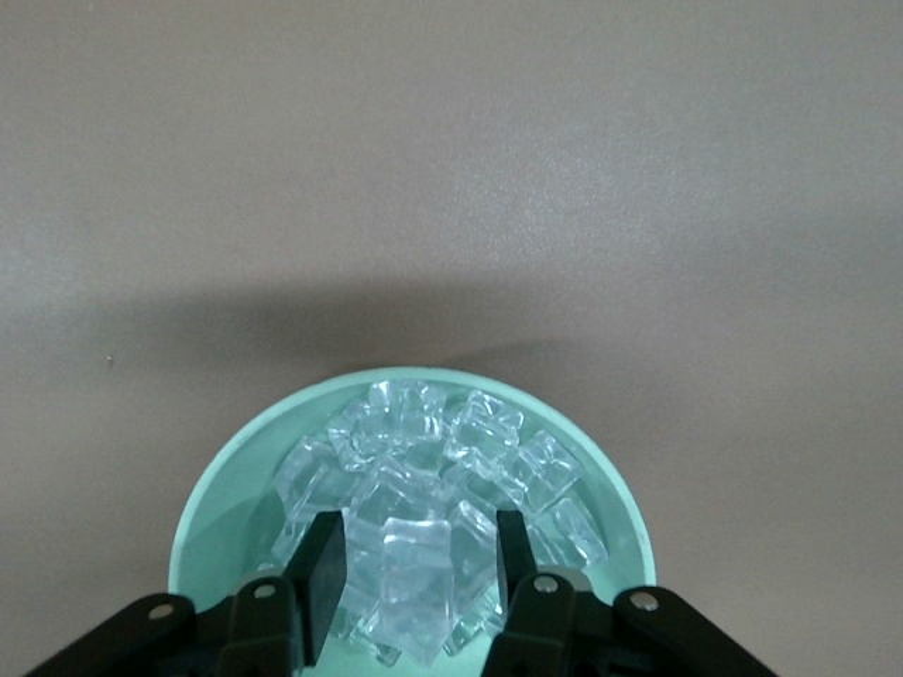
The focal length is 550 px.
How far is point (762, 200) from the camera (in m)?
0.187
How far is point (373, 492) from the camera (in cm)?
17.7
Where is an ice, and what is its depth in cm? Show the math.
Location: (487, 423)
Opposite edges: (455, 418), (514, 451)
Apparent span = sqrt((514 - 455)^2 + (451 - 418)^2) = 68 px
Actual span: about 2.1 cm
Depth = focal length * actual span / apparent span = 550 * 2.1 / 68 = 17.0 cm
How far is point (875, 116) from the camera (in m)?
0.183
